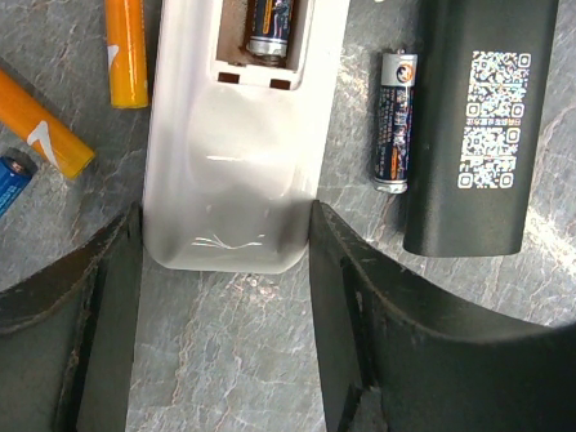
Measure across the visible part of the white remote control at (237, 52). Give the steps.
Actual size ≈ 4.8 cm
Opposite edges: (158, 44), (339, 63)
Size in the image = √((339 − 158)² + (63 − 44)²) = 182 px
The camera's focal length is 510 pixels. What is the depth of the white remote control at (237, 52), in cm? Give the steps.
Distance from the camera = focal length × actual size / size in the image = 510 × 4.8 / 182 = 13.5 cm
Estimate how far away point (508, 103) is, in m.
0.147
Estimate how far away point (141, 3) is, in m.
0.136
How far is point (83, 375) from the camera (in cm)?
8.0
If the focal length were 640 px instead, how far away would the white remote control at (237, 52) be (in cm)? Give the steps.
Distance from the camera = focal length × actual size / size in the image = 640 × 4.8 / 182 = 16.9 cm
